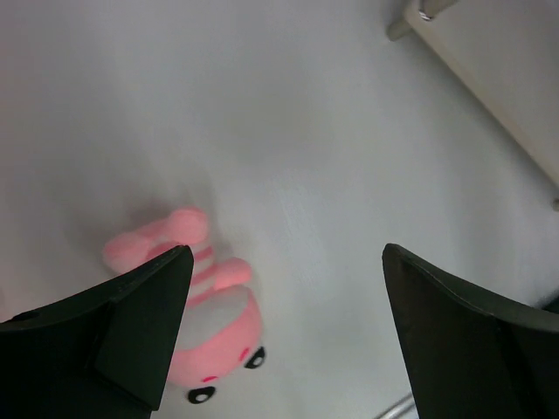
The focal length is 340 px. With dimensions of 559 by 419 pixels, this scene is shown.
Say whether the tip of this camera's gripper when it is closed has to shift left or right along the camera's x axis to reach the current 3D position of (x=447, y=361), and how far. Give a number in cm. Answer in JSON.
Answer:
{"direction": "right", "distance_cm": 4.2}

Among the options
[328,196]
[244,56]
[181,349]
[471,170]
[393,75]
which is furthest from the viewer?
[471,170]

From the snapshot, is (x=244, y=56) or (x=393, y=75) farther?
(x=393, y=75)

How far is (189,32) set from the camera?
1.227 feet

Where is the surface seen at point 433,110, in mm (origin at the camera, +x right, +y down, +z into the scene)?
(226, -150, 511)

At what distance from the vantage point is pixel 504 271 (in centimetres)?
58.6

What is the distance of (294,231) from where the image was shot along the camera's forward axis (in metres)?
0.431

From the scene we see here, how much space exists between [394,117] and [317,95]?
125 mm

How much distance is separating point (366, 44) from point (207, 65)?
8.80 inches

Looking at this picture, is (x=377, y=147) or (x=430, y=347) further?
(x=377, y=147)

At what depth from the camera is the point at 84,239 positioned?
1.121ft

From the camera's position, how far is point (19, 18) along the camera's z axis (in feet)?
1.034

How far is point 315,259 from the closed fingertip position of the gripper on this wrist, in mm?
300

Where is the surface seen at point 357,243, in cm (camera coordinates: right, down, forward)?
(10.1, 4.5, 46.7)

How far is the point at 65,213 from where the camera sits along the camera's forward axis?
0.335 meters

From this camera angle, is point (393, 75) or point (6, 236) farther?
point (393, 75)

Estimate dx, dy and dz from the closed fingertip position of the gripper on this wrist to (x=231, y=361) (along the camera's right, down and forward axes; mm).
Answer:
(-52, 128, 180)

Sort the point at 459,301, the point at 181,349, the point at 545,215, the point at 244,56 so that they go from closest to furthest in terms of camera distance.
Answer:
the point at 459,301, the point at 181,349, the point at 244,56, the point at 545,215

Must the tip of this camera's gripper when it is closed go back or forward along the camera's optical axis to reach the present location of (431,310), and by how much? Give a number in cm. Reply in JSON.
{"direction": "back", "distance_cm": 5.2}

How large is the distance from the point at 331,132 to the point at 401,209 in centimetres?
15.6

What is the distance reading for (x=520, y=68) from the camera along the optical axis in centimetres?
49.0

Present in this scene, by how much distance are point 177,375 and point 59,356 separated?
287mm

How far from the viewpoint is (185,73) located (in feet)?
1.226

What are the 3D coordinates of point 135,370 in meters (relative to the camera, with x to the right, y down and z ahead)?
(-0.042, 0.045, 0.095)

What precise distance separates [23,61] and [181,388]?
0.371 metres

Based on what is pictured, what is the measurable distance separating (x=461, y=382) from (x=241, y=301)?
0.920 feet

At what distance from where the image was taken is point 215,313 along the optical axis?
322 millimetres
